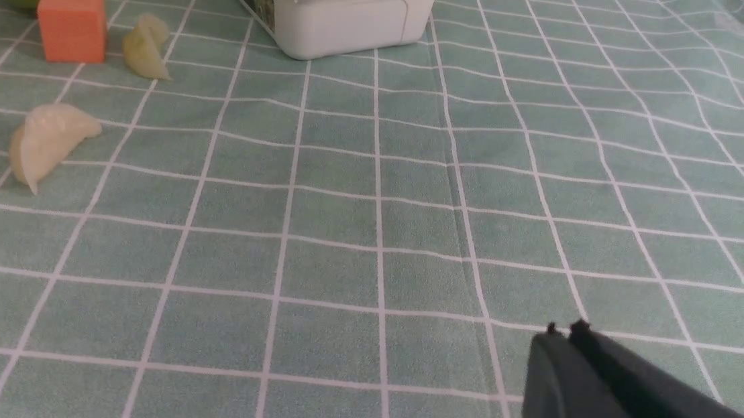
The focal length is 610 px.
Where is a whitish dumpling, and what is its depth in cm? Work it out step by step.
Position in the image: (49, 143)
Edge pixels: (12, 171), (79, 109)
Size in pixels = √((79 - 12)² + (171 - 109)²) = 91 px
Actual size ≈ 4.9 cm
Depth = focal length × actual size / size in pixels = 610 × 4.9 / 91 = 32.8 cm
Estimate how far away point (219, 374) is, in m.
0.239
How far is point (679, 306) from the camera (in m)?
0.297
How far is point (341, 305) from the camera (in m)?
0.272
